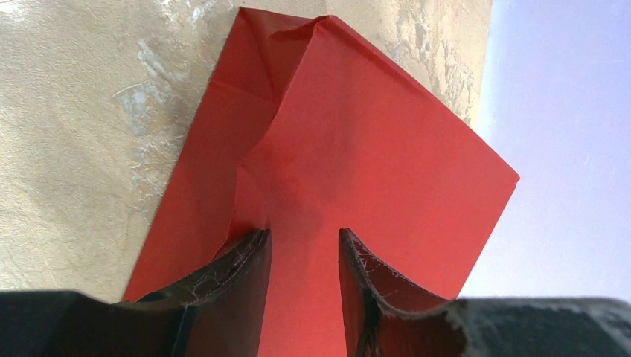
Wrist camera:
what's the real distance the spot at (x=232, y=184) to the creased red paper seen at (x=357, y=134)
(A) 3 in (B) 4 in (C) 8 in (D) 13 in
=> (A)
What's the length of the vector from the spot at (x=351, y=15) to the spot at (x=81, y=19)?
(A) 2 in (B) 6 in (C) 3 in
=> (B)
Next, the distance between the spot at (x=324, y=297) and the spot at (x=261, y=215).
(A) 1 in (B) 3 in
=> (B)
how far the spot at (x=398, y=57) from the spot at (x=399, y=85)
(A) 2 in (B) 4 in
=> (B)
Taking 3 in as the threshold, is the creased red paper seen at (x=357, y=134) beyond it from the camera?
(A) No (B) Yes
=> (B)
